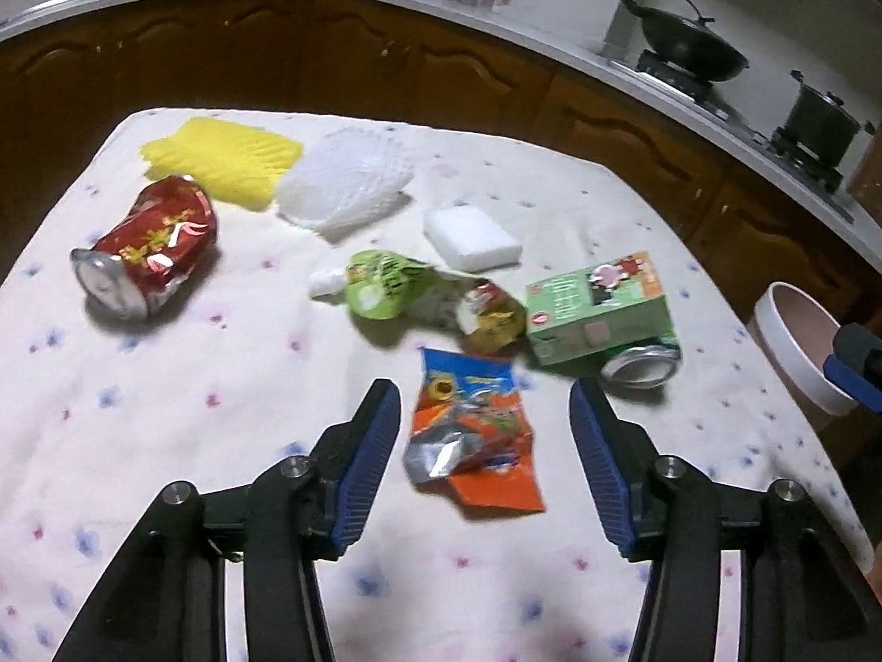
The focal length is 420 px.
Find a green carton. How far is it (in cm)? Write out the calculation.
Pixel: (598, 308)
Edges: (527, 329), (662, 290)
Size in the image = sqrt((662 - 527)**2 + (329 - 290)**2) = 141 px
Physical size ~ 8.4 cm
Distance = focal length * physical size / size in the image = 420 * 8.4 / 141 = 25.0 cm
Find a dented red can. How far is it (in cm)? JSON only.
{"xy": [142, 261], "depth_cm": 17.8}
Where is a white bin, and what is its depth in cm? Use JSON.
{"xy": [803, 316], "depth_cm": 47.9}
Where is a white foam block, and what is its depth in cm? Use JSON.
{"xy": [465, 236], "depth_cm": 31.8}
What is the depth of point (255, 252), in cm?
26.1
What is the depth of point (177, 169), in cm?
27.8
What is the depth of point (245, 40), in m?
1.01
